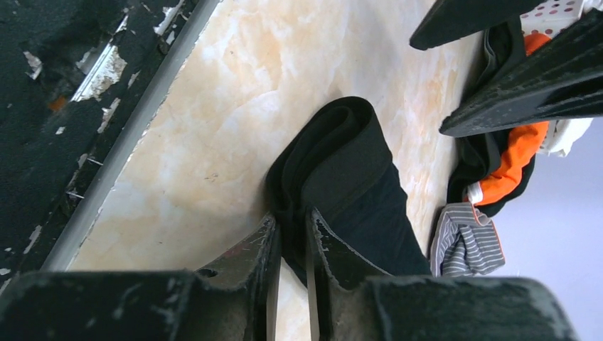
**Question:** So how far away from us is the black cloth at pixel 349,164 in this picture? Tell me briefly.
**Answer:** About 15.9 cm from the camera.

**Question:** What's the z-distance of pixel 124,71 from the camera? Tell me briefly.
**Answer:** Roughly 8.9 cm.

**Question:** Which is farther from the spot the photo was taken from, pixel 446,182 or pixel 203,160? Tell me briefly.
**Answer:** Probably pixel 446,182.

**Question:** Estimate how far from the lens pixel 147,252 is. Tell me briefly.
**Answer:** Close to 10.7 cm.

